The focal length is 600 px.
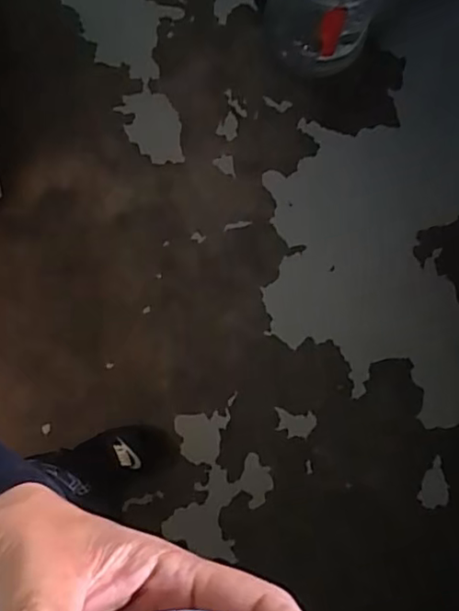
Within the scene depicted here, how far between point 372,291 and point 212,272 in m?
0.405

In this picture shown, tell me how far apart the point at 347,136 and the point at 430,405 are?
2.435 ft

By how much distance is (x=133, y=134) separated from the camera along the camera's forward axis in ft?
5.286

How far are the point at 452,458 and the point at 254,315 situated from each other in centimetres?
56.8

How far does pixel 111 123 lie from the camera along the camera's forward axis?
160.9cm

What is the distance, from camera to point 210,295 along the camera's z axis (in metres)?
1.498

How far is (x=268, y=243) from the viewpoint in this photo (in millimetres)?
1540

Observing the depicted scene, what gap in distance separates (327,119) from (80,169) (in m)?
0.682

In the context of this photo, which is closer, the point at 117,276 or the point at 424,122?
the point at 117,276

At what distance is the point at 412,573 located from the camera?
54.76 inches

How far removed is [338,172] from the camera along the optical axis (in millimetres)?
1617

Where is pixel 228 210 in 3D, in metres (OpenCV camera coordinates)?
(-0.004, -0.248, 1.563)

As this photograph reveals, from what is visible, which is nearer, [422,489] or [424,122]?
[422,489]

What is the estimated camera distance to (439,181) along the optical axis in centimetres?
161.0

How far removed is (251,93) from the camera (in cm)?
164.9

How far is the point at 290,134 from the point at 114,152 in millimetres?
478

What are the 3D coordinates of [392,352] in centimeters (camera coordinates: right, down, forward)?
(39.5, 11.4, 148.8)

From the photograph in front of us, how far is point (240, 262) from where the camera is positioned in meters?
1.520

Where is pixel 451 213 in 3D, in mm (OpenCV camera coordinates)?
(573, -240, 1585)

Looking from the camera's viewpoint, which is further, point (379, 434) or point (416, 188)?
point (416, 188)

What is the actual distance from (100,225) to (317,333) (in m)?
0.616
